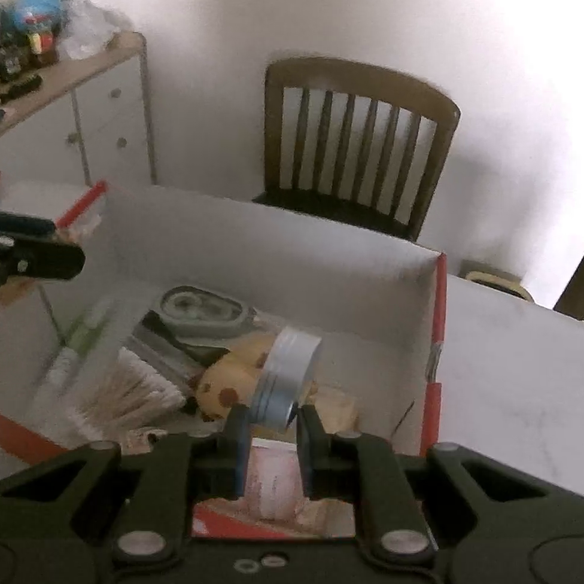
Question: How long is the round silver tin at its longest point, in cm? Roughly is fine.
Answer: 3

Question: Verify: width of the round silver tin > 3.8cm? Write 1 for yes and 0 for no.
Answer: 0

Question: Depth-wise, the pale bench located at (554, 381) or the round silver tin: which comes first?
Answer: round silver tin

